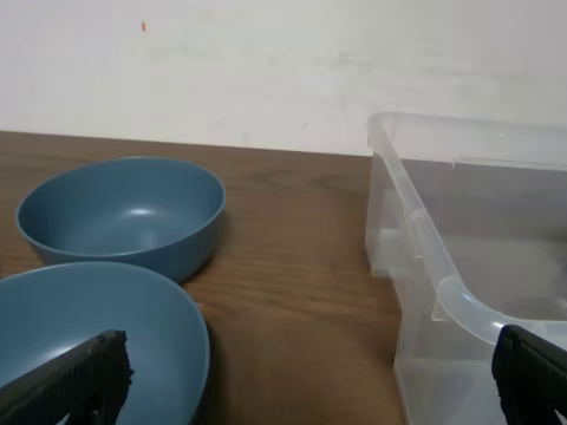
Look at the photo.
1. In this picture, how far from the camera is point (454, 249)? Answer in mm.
Its depth is about 407 millimeters.
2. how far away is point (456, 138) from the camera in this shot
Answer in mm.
The depth is 368 millimeters.
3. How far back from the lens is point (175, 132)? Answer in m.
0.61 meters or so.
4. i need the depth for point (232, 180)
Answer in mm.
520 millimeters, roughly.
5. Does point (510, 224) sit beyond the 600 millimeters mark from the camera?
No.
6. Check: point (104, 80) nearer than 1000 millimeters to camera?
Yes.
